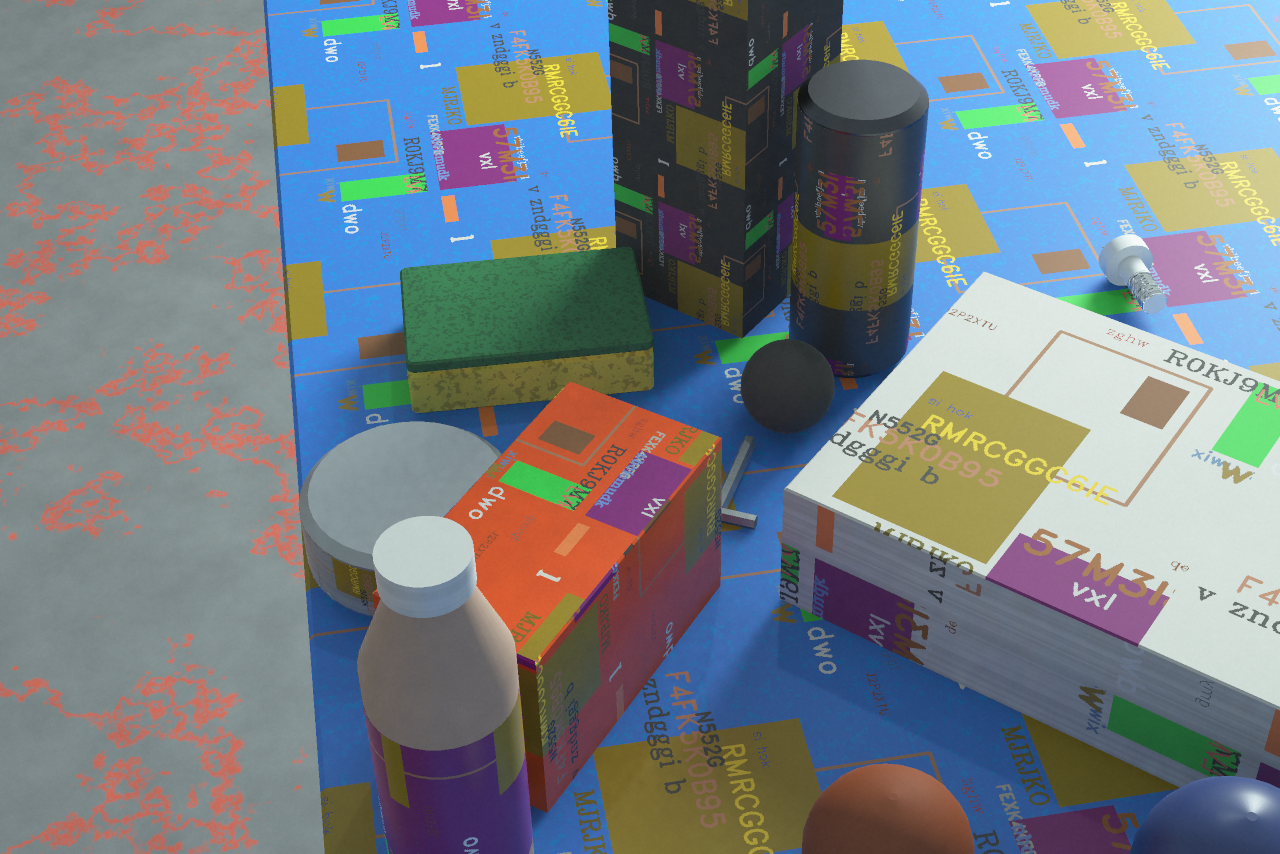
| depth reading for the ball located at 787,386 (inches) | 33.4 |
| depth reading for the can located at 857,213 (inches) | 33.0 |
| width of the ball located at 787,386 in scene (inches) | 1.5 |
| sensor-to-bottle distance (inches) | 24.4 |
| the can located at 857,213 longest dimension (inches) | 5.5 |
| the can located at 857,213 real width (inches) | 2.0 |
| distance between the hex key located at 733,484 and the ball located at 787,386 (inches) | 1.8 |
